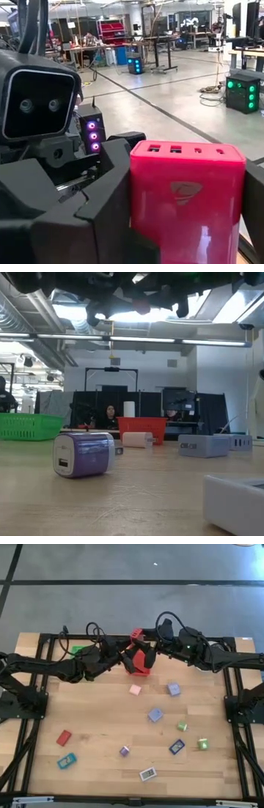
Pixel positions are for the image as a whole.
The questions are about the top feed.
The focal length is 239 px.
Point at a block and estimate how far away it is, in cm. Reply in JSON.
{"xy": [186, 198], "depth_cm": 9.1}
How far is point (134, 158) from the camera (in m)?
0.091
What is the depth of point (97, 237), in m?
0.063
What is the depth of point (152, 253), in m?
0.094
